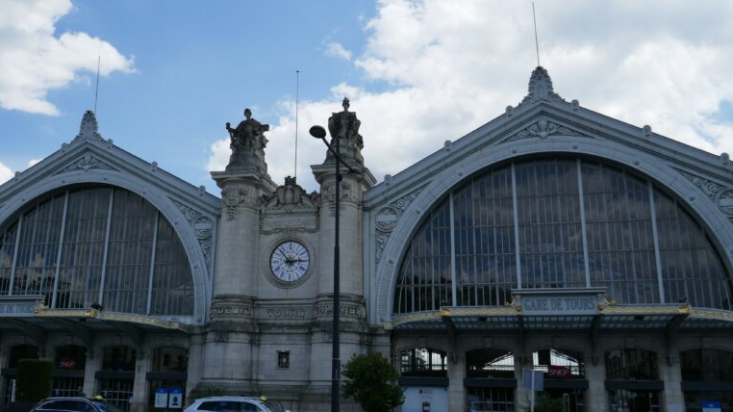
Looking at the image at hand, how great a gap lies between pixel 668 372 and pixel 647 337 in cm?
189

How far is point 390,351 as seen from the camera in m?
40.6

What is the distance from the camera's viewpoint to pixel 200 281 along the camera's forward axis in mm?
43317

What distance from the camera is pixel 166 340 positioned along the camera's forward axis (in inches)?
1703

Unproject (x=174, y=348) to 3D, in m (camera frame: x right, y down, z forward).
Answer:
(-11.71, 8.71, 43.59)

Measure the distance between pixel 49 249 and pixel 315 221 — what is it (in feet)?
62.2

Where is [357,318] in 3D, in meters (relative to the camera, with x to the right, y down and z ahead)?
(-0.53, 6.15, 39.82)

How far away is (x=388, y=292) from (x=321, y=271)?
3938mm

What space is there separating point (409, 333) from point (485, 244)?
21.7 feet

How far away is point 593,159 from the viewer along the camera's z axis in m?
41.1

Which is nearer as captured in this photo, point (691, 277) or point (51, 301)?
point (691, 277)

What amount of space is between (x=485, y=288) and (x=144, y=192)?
72.5ft

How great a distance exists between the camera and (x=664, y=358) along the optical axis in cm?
3793

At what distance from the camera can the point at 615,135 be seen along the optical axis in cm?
4055

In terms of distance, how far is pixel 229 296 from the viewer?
41.3m

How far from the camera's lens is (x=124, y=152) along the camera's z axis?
4658cm

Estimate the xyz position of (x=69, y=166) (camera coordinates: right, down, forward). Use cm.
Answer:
(-2014, -270, 4781)

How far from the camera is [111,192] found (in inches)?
1861

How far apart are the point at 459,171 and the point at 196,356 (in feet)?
61.5
